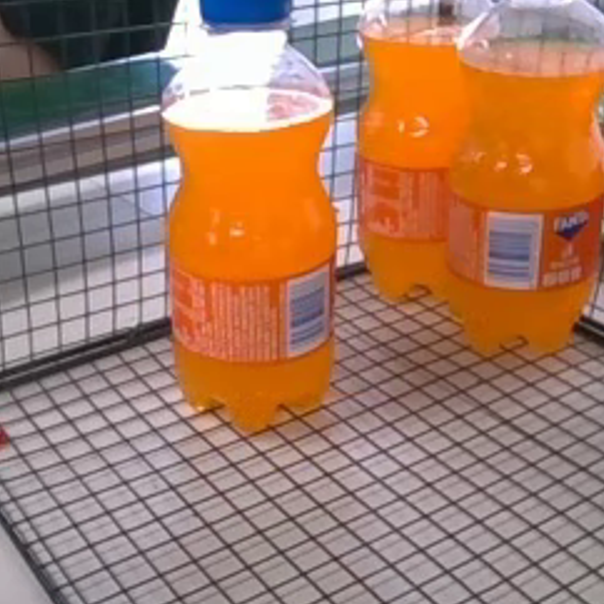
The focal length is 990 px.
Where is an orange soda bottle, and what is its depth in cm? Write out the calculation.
Pixel: (530, 175)
Opposite edges: (467, 133), (602, 142)
Size in the image = √((602 - 467)² + (142 - 133)²) = 135 px
True size ≈ 5.0 cm
Depth = focal length · true size / size in the image = 990 · 5.0 / 135 = 36.7 cm
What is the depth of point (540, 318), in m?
0.40
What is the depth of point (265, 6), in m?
0.31
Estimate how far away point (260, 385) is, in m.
0.36
